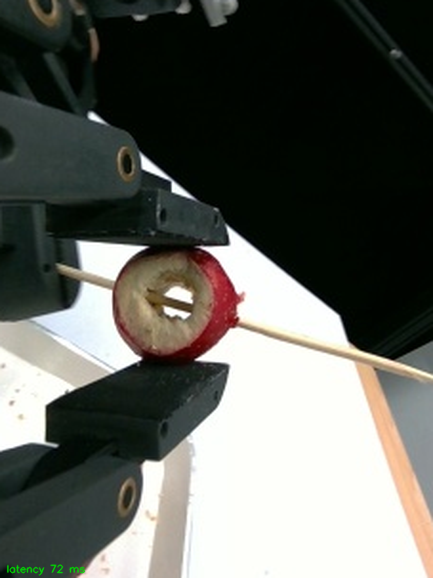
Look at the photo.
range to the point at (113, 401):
8 cm.
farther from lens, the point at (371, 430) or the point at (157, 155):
The point at (157, 155).
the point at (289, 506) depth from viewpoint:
27 cm.
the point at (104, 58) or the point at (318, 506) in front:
The point at (318, 506).
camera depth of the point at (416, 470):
148 cm.
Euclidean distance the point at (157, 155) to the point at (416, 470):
138 cm.
